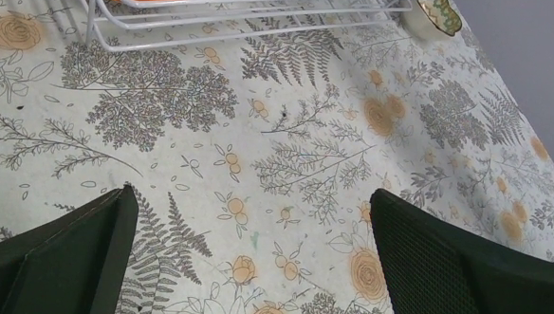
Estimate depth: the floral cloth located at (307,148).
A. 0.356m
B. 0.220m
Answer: A
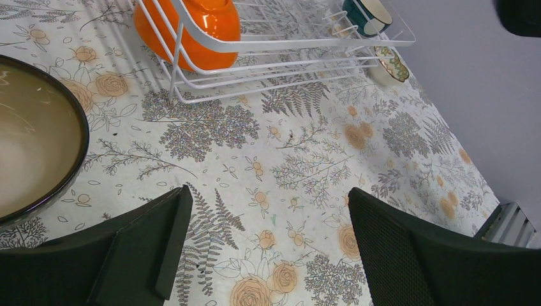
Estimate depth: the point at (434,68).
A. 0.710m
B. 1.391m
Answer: A
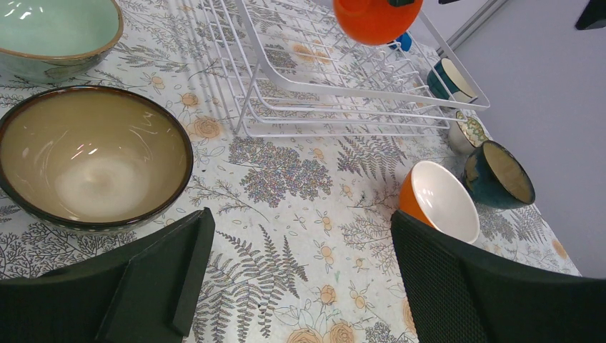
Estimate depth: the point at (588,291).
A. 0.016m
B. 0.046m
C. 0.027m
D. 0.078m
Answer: B
